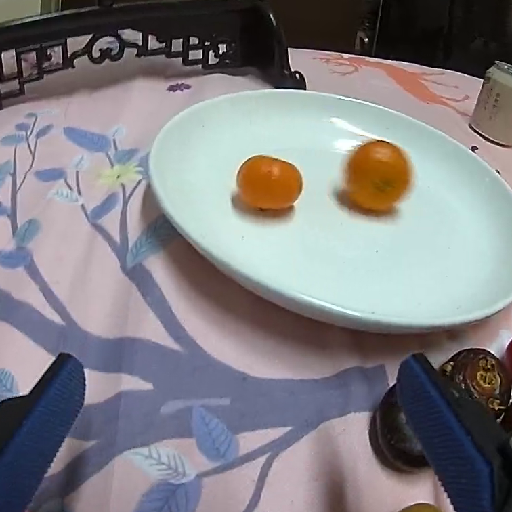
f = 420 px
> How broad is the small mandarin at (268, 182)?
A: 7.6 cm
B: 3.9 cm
B: 3.9 cm
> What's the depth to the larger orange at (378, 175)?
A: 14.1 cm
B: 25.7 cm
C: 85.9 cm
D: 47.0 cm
B: 25.7 cm
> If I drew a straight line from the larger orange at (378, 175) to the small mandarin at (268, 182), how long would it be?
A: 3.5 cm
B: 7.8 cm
B: 7.8 cm
